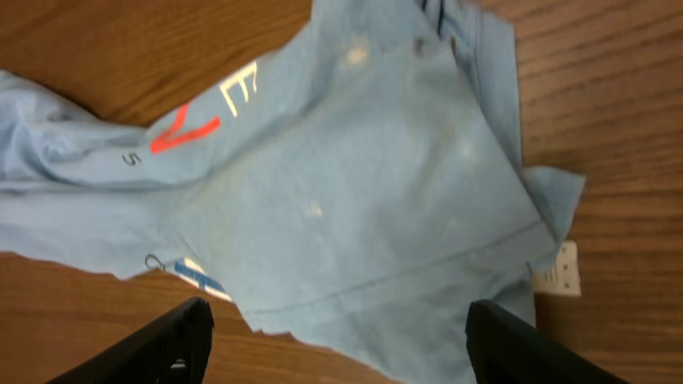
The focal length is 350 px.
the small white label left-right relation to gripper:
Right.
